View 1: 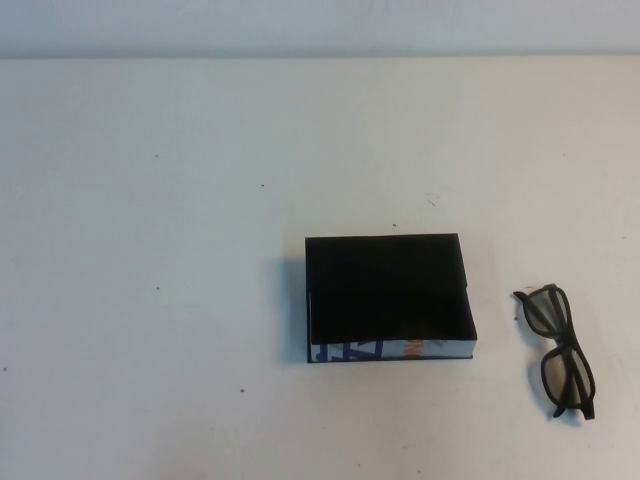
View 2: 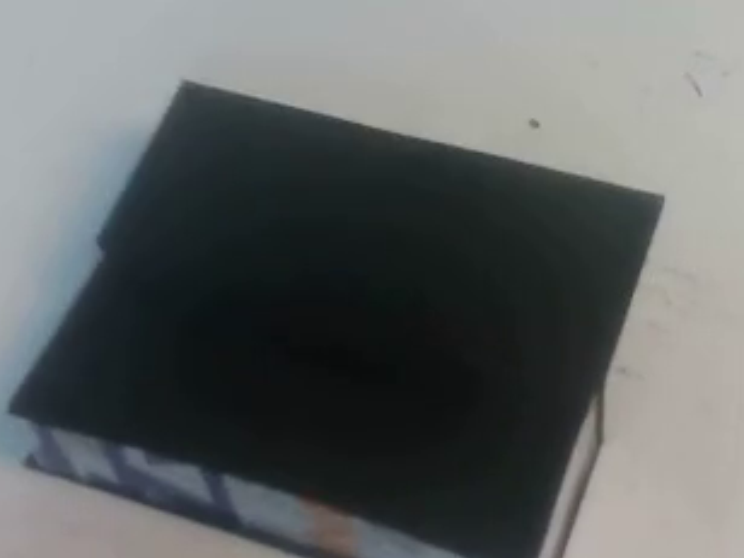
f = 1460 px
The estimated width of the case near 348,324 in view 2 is 0.166 metres.
